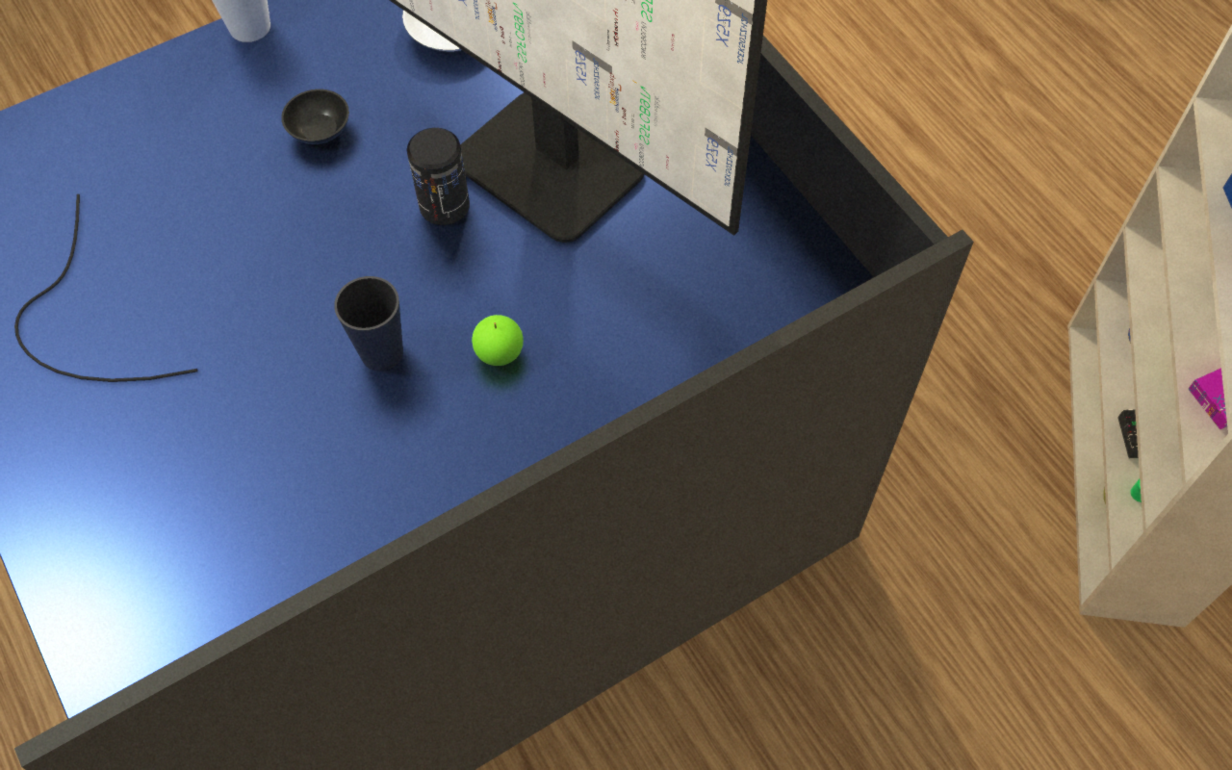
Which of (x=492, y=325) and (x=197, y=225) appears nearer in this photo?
(x=492, y=325)

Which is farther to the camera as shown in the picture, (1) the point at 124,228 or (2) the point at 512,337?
(1) the point at 124,228

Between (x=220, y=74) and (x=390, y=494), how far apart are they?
708 mm

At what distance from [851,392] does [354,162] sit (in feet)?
2.37

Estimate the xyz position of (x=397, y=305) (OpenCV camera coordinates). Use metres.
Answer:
(-0.251, -0.091, 1.523)

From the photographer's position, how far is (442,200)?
1.67 meters

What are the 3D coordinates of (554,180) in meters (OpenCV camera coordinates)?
(-0.080, -0.269, 1.740)

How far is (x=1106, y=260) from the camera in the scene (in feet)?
7.22

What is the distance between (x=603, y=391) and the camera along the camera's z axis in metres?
1.59

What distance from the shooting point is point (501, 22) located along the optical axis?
1.58 metres

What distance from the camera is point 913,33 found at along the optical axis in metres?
2.75

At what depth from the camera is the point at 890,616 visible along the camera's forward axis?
2.12 metres

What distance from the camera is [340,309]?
5.041ft

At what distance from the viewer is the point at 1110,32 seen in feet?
9.02

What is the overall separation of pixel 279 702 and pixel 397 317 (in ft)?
1.47

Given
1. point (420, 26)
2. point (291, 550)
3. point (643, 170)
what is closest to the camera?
point (291, 550)

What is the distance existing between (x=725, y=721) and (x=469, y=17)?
3.647 feet
